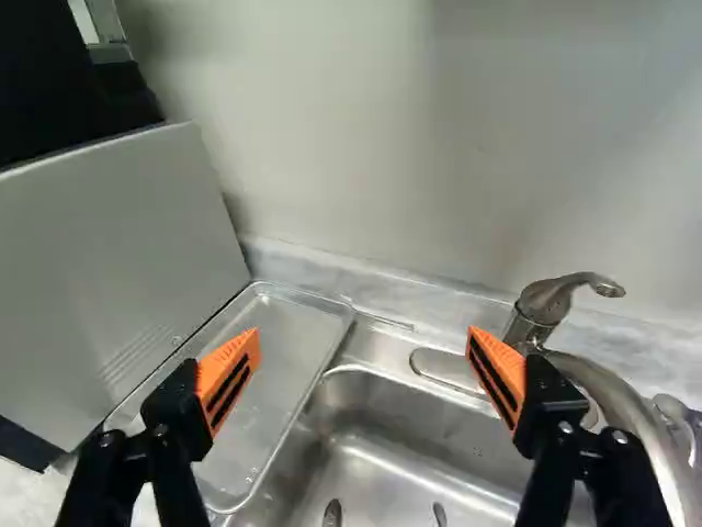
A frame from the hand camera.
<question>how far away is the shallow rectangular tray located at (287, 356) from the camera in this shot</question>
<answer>The camera is 440 millimetres from the shallow rectangular tray located at (287, 356).</answer>
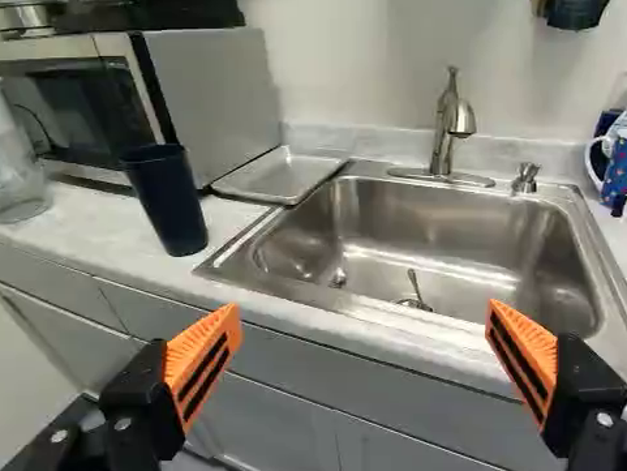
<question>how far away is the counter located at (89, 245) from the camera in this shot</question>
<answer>The camera is 627 millimetres from the counter located at (89, 245).</answer>
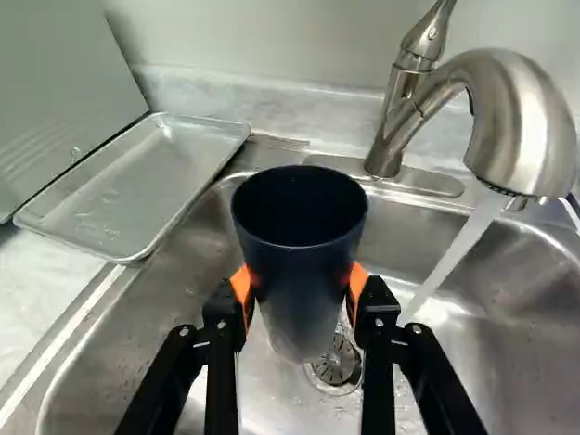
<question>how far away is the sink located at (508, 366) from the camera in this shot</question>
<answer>The camera is 308 millimetres from the sink located at (508, 366).</answer>
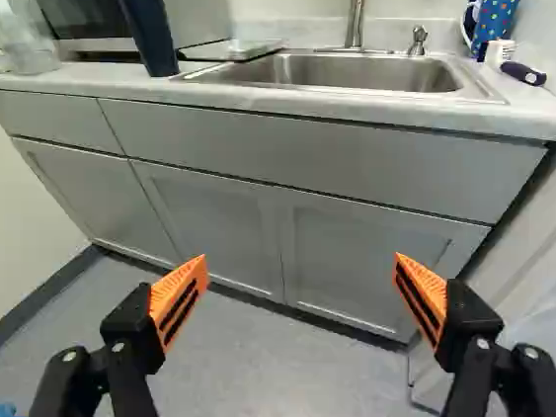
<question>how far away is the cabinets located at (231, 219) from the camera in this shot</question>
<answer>The camera is 704 millimetres from the cabinets located at (231, 219).</answer>
